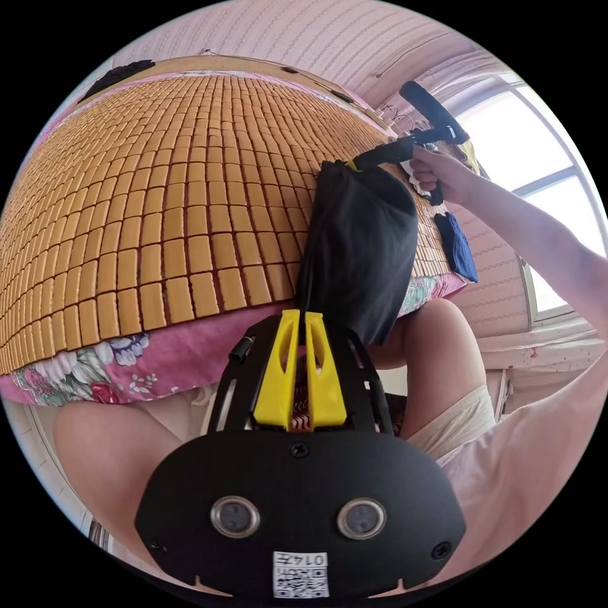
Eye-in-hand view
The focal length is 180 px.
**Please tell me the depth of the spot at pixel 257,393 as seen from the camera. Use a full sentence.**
Relative to the camera, the spot at pixel 257,393 sits at a depth of 2.7 in.

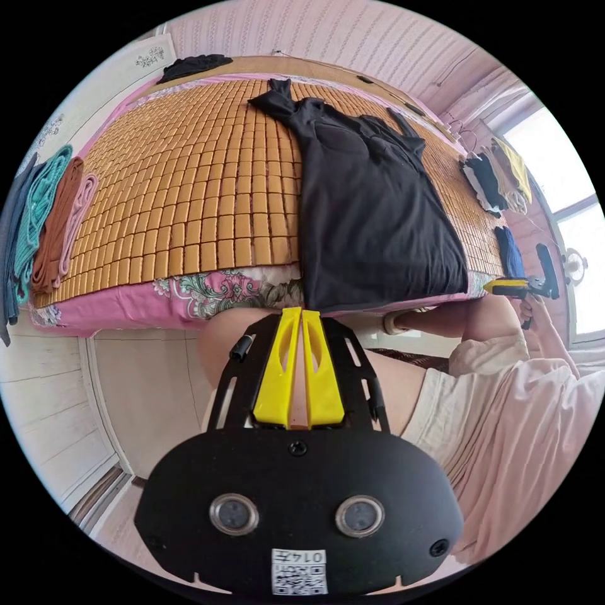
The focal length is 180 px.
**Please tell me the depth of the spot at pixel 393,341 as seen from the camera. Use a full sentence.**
Relative to the camera, the spot at pixel 393,341 sits at a depth of 37.4 in.

